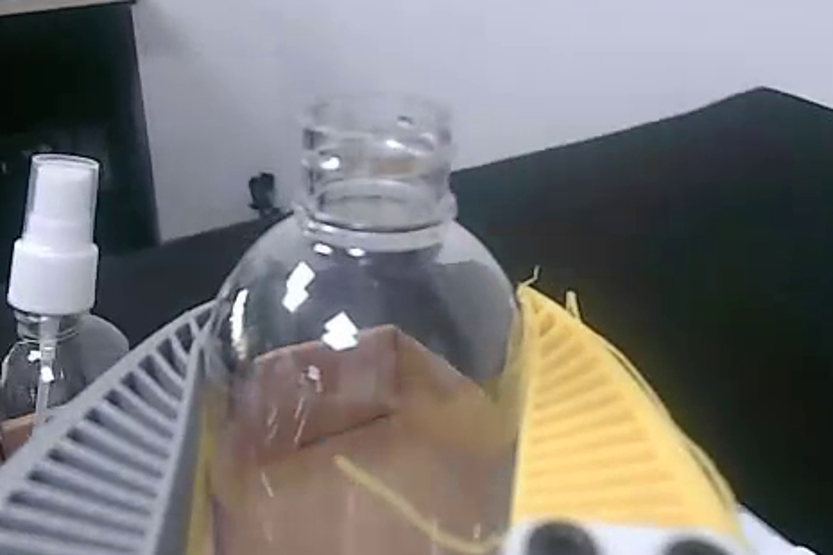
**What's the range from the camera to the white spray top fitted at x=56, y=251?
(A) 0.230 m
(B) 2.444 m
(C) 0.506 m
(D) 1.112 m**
A

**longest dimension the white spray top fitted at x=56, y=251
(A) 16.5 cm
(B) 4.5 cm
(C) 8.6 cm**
B

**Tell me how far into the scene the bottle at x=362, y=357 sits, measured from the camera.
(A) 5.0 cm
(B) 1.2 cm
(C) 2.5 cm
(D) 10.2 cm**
D

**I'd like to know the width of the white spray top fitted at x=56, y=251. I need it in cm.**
1.8 cm

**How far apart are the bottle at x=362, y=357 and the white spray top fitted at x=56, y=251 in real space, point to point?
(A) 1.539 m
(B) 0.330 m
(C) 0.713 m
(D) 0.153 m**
D

